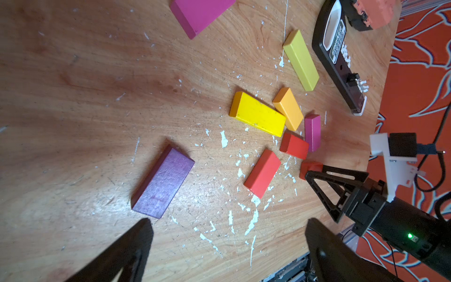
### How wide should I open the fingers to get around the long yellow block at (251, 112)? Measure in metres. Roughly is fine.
About 0.03 m across.

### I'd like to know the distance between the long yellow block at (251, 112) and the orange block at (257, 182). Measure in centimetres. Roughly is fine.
That's roughly 9 cm.

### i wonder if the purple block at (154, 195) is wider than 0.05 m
Nope.

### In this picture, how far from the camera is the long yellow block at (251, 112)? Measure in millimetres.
Its depth is about 192 mm.

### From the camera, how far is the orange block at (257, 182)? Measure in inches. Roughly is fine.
The orange block at (257, 182) sits about 9 in away.

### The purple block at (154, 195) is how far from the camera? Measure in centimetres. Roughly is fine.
It's 14 cm away.

